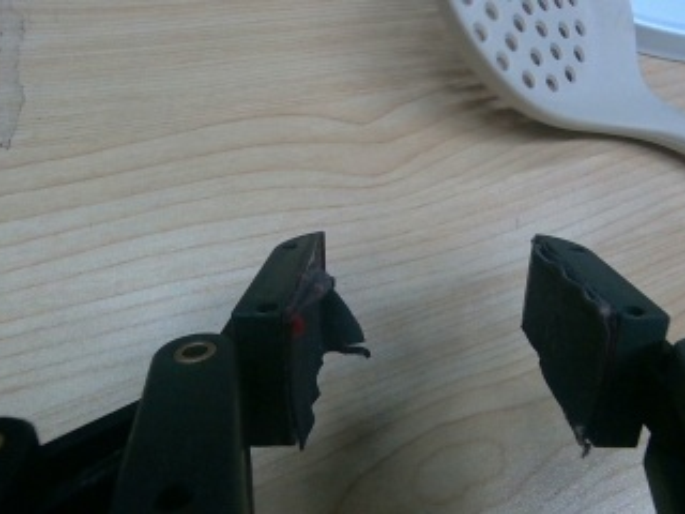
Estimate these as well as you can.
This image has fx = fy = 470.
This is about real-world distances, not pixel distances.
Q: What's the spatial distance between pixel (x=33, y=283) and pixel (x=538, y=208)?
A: Roughly 16.0 centimetres
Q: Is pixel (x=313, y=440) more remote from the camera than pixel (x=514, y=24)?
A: No
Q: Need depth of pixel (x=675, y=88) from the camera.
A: Roughly 18.9 centimetres
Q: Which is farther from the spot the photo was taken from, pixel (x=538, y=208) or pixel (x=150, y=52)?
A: Pixel (x=150, y=52)
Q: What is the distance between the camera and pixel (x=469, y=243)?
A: Roughly 14.9 centimetres
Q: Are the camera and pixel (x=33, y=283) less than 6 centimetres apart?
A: No
